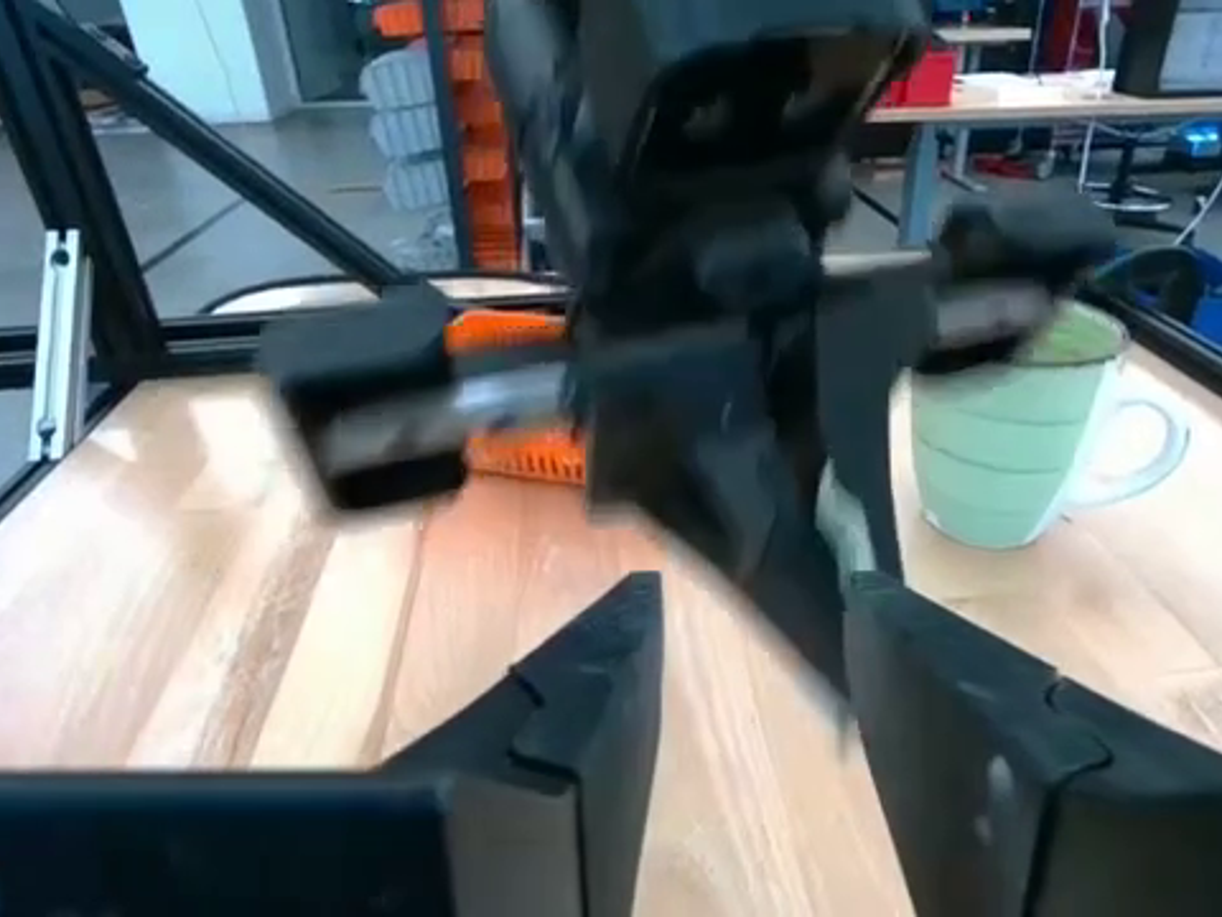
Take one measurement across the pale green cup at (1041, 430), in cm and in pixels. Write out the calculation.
Real size ≈ 9.6 cm
Edges: (920, 493), (1122, 389)
Size in the image = √((1122 - 920)² + (493 - 389)²) = 227 px
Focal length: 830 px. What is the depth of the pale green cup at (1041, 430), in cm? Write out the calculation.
Depth = focal length × real size / size in the image = 830 × 9.6 / 227 = 35.1 cm
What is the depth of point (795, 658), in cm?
15.2
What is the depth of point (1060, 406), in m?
0.337
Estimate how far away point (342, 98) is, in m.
4.654
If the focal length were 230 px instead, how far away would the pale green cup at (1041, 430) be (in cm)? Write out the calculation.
Depth = focal length × real size / size in the image = 230 × 9.6 / 227 = 9.7 cm
